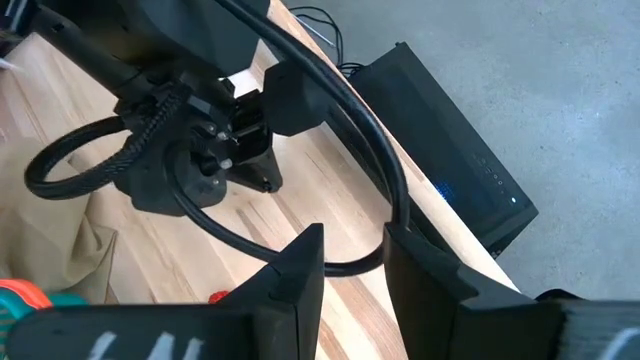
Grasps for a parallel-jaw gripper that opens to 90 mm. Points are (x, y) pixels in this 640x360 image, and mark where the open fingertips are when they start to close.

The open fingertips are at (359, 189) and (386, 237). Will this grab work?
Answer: No

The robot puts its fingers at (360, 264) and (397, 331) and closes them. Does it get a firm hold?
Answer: No

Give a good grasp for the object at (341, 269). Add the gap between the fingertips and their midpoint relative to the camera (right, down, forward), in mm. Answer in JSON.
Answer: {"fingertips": [[349, 233], [367, 289]], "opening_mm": 31, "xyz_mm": [18, 43, 175]}

